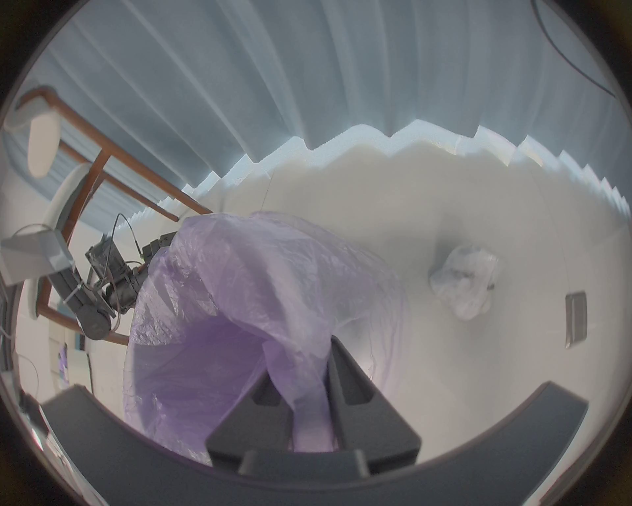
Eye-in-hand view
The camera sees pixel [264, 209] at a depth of 0.46 m.
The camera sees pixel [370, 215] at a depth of 0.35 m.
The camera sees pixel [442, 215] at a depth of 0.30 m.
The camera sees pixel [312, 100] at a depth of 0.32 m.
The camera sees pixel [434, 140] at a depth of 0.35 m.
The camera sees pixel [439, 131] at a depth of 0.35 m.
